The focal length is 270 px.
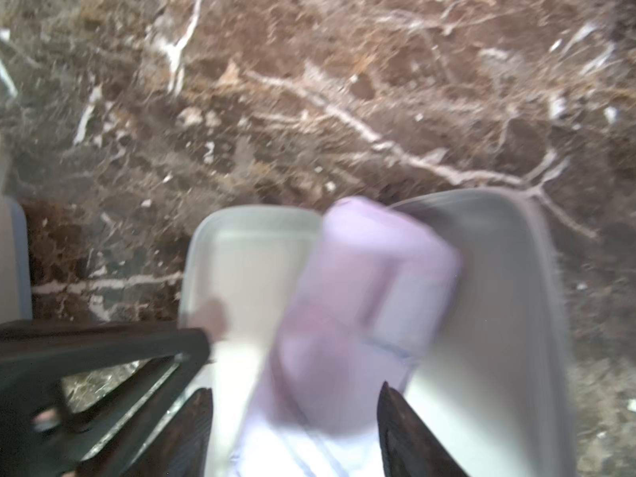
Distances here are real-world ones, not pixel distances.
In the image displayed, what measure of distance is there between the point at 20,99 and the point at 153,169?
106 millimetres

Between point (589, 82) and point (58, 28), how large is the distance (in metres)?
0.34

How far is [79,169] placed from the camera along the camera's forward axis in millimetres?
164

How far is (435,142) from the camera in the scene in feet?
0.57

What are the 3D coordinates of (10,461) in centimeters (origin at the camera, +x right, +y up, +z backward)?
(-8.9, -6.0, -6.7)

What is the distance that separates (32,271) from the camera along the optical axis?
0.16 metres

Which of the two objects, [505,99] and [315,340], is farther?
[505,99]

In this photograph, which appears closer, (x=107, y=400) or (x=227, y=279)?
(x=107, y=400)

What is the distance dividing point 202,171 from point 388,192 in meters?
0.12

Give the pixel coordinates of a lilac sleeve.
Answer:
(345, 306)

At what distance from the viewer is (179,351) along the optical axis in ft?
0.38

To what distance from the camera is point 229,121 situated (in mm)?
170

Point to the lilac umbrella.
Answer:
(373, 280)

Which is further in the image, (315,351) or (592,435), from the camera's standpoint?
(592,435)

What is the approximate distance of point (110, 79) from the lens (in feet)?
0.55

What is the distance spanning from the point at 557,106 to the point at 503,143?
0.123 ft

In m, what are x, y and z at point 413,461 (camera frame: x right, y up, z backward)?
(0.024, -0.052, -0.069)

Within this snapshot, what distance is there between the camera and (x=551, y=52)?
180 millimetres

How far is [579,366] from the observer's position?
16.9cm
